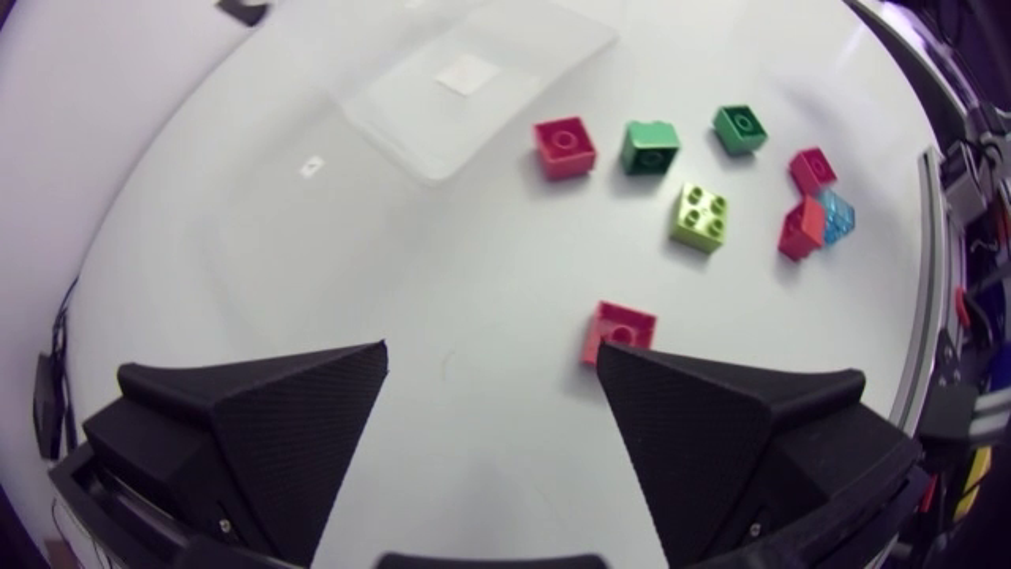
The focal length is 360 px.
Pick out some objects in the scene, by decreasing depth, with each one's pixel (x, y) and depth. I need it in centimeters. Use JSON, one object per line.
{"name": "clear plastic container", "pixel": [428, 82], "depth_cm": 26.8}
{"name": "red toy block", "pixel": [564, 147], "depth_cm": 20.4}
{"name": "lime green toy block", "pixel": [738, 128], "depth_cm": 20.2}
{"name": "lime green toy block", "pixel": [651, 147], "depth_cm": 18.8}
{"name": "red toy block", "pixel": [613, 323], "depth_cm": 18.5}
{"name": "lime green toy block", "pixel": [699, 222], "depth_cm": 17.9}

